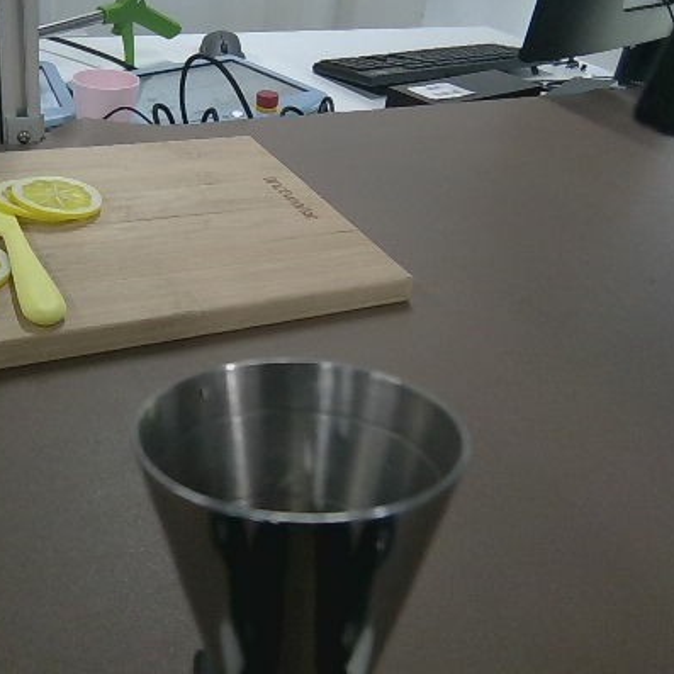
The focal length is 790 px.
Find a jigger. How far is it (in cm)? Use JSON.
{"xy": [303, 477], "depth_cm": 13.4}
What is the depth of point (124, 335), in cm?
40.7
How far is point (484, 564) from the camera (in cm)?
31.1
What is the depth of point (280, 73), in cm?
124.2
